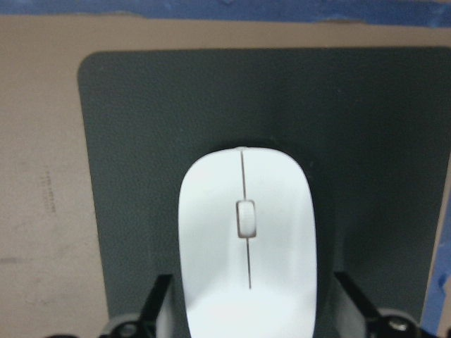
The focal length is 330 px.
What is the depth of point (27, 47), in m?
0.14
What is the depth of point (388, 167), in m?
0.15
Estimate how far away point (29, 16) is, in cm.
13.7
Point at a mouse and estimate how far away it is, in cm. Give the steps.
Pixel: (248, 237)
Edges: (179, 242), (315, 242)
Apparent size = 315 - 179 = 136 px
Actual size ~ 5.8 cm
Distance = focal length * actual size / apparent size = 330 * 5.8 / 136 = 14.1 cm
